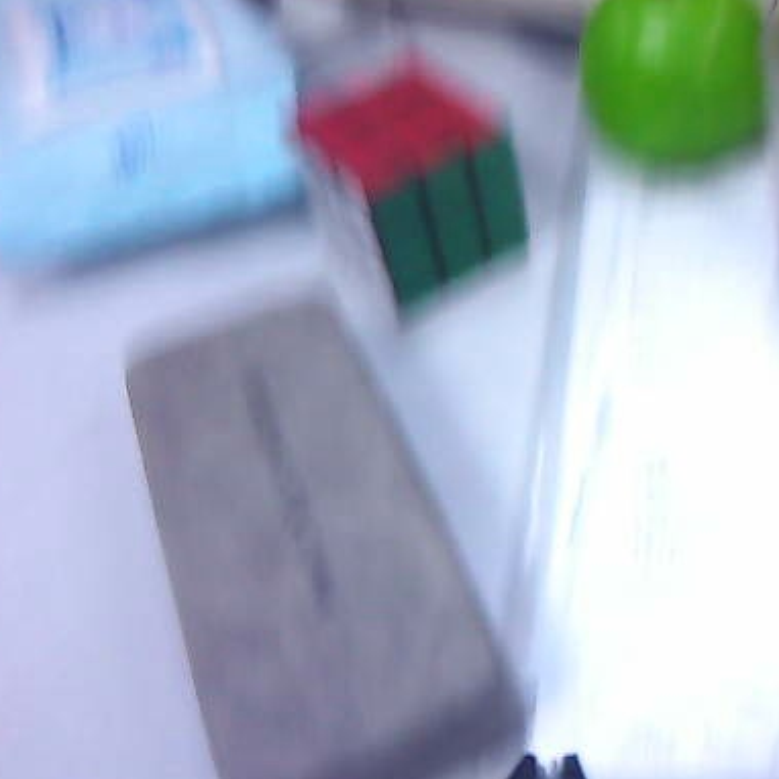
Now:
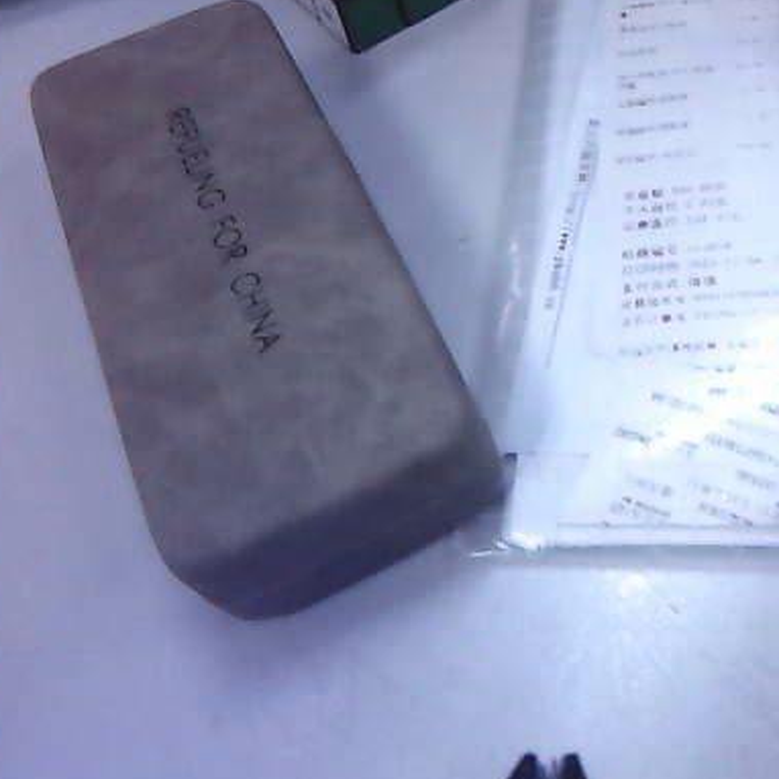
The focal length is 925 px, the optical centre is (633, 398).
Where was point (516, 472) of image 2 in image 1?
[537, 701]
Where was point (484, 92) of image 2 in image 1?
[514, 354]
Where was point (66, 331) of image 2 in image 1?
[139, 570]
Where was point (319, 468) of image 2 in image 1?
[367, 711]
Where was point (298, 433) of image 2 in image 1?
[350, 678]
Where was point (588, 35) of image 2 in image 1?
[604, 306]
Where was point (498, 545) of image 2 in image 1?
hidden
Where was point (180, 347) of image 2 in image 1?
[250, 598]
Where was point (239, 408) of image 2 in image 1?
[300, 655]
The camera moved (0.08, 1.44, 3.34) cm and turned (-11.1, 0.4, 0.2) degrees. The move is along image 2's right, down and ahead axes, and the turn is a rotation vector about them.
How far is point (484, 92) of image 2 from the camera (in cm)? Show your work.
Match in image 1: (514, 354)
Lens distortion: small
Without the rotation = (514, 354) rotated by (11.1, -0.4, -0.2) degrees = (503, 171)
Shift in y = 171 − 92 = 79 px
Pixels from centre = 171 − 398 = -227 px
Depth = (focal length × move down − pixels from centre × move ahead) ÷ shift = (925 × 1.44 − (-227) × 3.34) ÷ 79 = (1332 − (-758.18)) ÷ 79 = 2090.18 ÷ 79 = 26.5 cm
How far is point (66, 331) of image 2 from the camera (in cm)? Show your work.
Match in image 1: (139, 570)
Lens distortion: small
Without the rotation = (139, 570) rotated by (11.1, -0.4, -0.2) degrees = (139, 391)
Shift in x = 139 − 66 = 73 px
Pixels from centre = 139 − 633 = -494 px
Depth = (focal length × move right − pixels from centre × move ahead) ÷ shift = (925 × 0.08 − (-494) × 3.34) ÷ 73 = (74 − (-1649.96)) ÷ 73 = 1723.96 ÷ 73 = 23.6 cm
